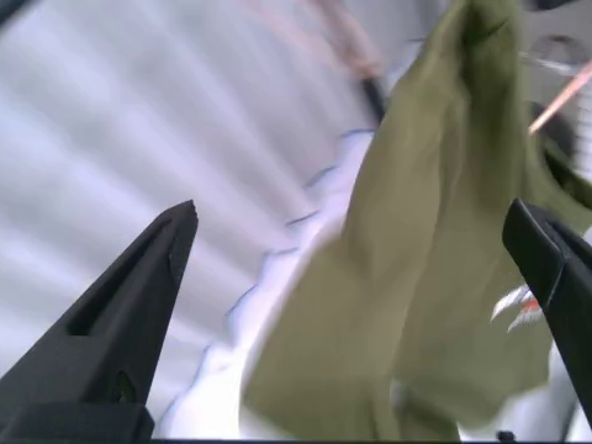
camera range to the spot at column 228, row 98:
119.0 centimetres.
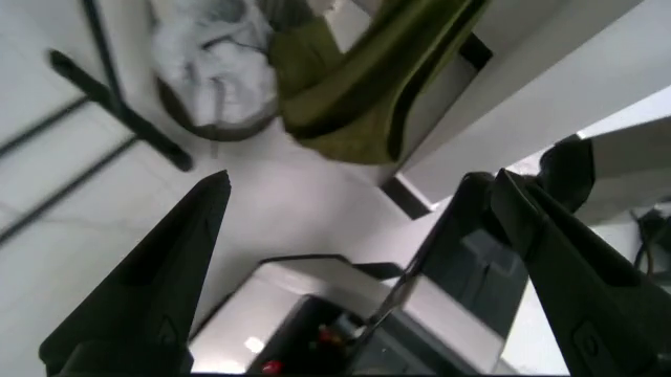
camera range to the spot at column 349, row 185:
98.1 centimetres.
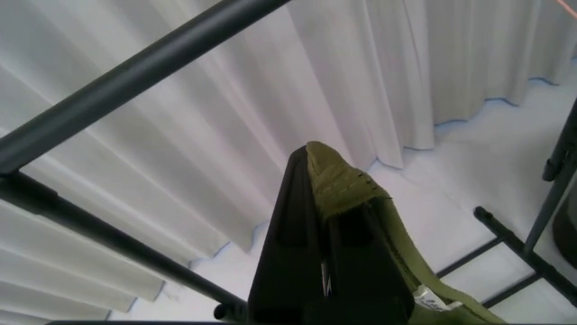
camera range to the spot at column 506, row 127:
127.7 centimetres.
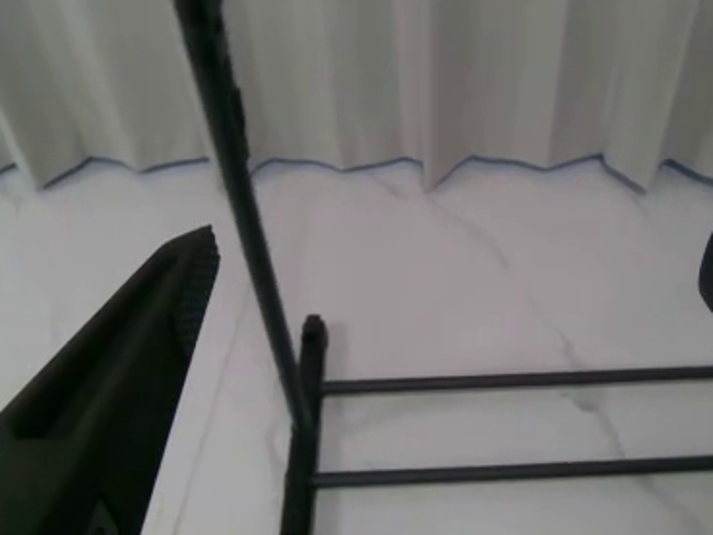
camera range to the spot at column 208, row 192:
128.6 centimetres.
